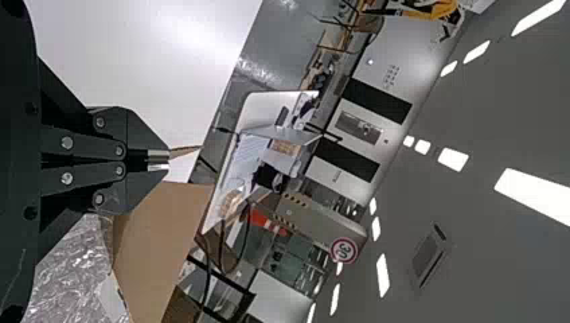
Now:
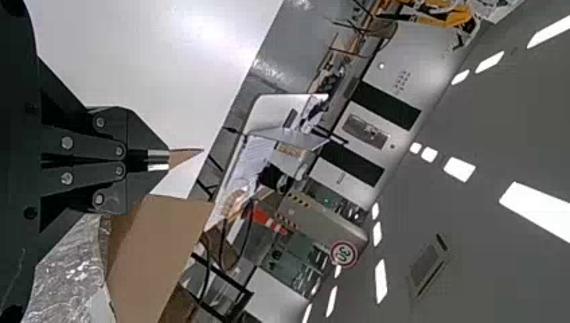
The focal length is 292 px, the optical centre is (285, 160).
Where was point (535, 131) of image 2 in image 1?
[525, 116]
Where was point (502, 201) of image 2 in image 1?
[497, 188]
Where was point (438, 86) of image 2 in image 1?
[428, 79]
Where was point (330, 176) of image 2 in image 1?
[325, 175]
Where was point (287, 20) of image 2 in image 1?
[273, 20]
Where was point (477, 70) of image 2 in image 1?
[465, 61]
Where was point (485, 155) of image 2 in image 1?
[479, 144]
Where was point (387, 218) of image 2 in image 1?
[385, 212]
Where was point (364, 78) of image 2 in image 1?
[354, 75]
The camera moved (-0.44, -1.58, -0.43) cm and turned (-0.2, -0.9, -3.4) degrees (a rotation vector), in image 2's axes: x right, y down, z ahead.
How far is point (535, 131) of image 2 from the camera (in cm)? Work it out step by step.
Same point in image 1: (525, 116)
Lens distortion: small
Corrected for the turn = (525, 116) rotated by (0.2, 0.9, 3.4) degrees = (535, 129)
Parallax in y = 129 − 131 = -2 px, too small to triangulate
Depth ≈ 333.8 cm
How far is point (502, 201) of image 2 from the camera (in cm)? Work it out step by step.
Same point in image 1: (497, 188)
Lens distortion: small
Corrected for the turn = (497, 188) rotated by (0.2, 0.9, 3.4) degrees = (502, 200)
Parallax in y = 200 − 201 = -1 px, too small to triangulate
Depth ≈ 307.2 cm
